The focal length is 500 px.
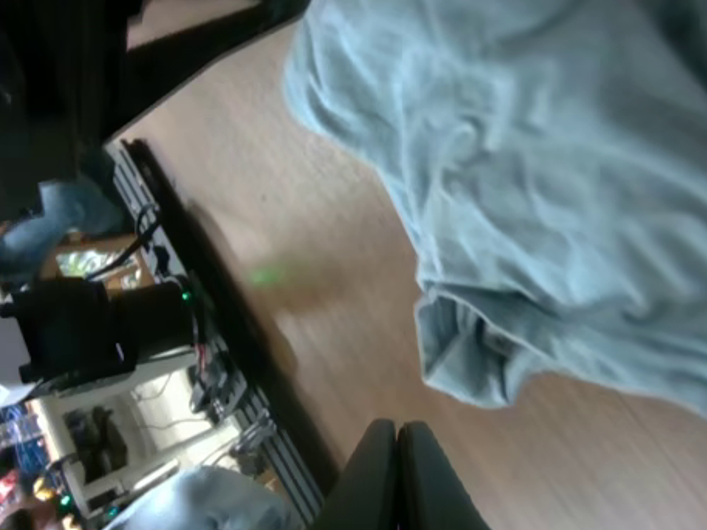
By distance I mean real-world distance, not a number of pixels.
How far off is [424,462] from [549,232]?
5.19 inches

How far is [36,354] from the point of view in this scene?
1.207 feet

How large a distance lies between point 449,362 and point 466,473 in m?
0.12

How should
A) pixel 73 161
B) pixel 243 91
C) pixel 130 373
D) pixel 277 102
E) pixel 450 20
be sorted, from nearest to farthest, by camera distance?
pixel 73 161, pixel 450 20, pixel 277 102, pixel 243 91, pixel 130 373

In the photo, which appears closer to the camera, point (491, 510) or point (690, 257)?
point (690, 257)

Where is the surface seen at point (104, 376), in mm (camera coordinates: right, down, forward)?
(-192, 87, 408)

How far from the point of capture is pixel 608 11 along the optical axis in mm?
139

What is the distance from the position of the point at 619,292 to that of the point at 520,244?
4.0cm

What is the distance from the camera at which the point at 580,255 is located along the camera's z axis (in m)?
0.18

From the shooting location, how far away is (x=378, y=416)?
13.81 inches

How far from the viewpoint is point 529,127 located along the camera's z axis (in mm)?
166

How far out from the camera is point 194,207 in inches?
19.46

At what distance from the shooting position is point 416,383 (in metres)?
0.31

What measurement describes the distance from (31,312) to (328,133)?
27.1cm

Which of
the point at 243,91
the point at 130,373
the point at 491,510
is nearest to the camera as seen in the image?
the point at 491,510

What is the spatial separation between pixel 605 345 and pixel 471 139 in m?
0.09

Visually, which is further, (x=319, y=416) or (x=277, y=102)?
(x=319, y=416)

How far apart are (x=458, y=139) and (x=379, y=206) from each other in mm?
113

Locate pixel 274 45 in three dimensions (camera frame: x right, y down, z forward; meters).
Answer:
(-0.053, -0.149, 0.345)

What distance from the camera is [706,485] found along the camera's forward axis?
194 millimetres

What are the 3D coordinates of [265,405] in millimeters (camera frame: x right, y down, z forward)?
(-73, 119, 432)

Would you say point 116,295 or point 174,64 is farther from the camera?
point 116,295

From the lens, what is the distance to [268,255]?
1.348 feet
